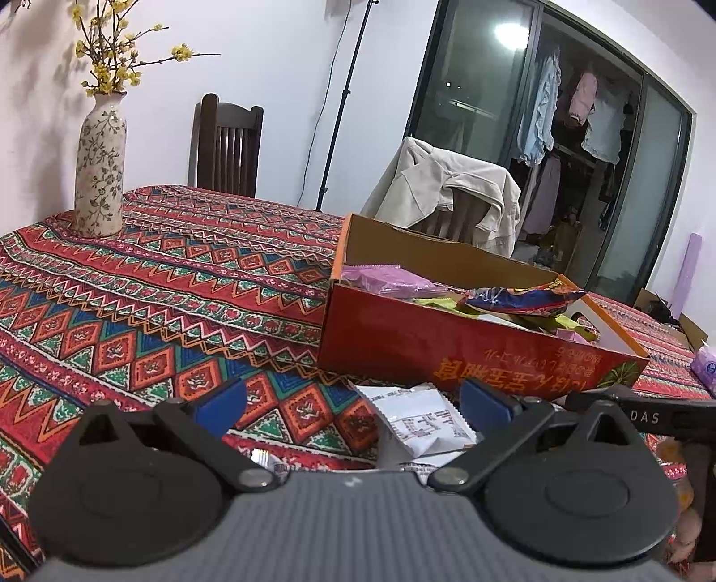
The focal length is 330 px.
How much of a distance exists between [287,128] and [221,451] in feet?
4.927

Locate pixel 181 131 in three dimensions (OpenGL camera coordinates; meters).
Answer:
(-0.413, 0.399, -0.651)

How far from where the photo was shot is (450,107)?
1.777 meters

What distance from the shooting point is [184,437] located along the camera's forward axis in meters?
0.070

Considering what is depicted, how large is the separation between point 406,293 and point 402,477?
0.257m

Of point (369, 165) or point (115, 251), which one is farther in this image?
point (369, 165)

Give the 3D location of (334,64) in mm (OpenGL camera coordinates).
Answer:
(-100, 1236, -1454)

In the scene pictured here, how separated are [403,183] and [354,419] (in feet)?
3.505

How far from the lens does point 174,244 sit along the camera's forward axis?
1.225ft

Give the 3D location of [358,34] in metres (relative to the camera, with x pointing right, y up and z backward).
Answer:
(0.023, 1.423, -1.396)

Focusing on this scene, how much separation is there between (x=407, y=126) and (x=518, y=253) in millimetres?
2418

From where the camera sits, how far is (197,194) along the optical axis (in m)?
0.622

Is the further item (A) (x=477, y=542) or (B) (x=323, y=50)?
(B) (x=323, y=50)

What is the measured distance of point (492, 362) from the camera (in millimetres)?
234

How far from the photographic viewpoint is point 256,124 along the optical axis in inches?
39.82

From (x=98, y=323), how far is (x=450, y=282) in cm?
41.5

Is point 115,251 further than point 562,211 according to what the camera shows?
No

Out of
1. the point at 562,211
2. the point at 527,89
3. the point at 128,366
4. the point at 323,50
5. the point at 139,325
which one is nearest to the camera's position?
the point at 128,366

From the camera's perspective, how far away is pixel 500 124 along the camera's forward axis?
178.9cm

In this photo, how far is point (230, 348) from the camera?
239 millimetres

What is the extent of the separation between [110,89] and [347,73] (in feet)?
5.157

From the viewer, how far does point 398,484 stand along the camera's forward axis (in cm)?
5.7

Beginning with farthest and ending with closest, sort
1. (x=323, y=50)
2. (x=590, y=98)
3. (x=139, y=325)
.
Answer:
(x=590, y=98)
(x=323, y=50)
(x=139, y=325)
